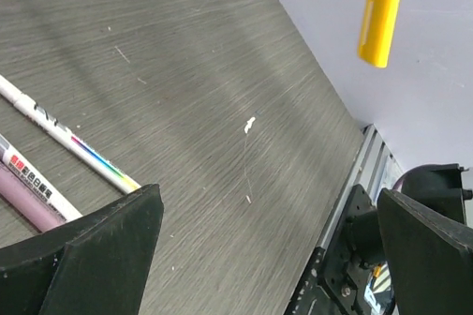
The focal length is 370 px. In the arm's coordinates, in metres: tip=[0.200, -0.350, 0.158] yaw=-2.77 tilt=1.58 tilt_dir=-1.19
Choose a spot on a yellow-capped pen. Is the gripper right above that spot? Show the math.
Yellow-capped pen: pixel (381, 8)
Spot straight below the gripper: (101, 281)
Offset right in the image ≈ 0.002 m
Offset up in the image ≈ 0.069 m
Image right, in the arm's axes = (cos(yaw), sin(yaw)) = (cos(-2.77), sin(-2.77)) = (-0.932, -0.363)
Image up, in the arm's axes = (-sin(yaw), cos(yaw)) = (0.363, -0.932)
Move = offset right × image right + offset up × image up = 0.002 × (-0.932, -0.363) + 0.069 × (0.363, -0.932) = (0.023, -0.065) m
Target = tip + move = (0.200, -0.350) + (0.023, -0.065) = (0.223, -0.415) m
Length of the move = √(0.023² + (-0.065)²) = 0.069 m
Lined up (within 0.02 m)? 0.069 ≥ 0.02, so no
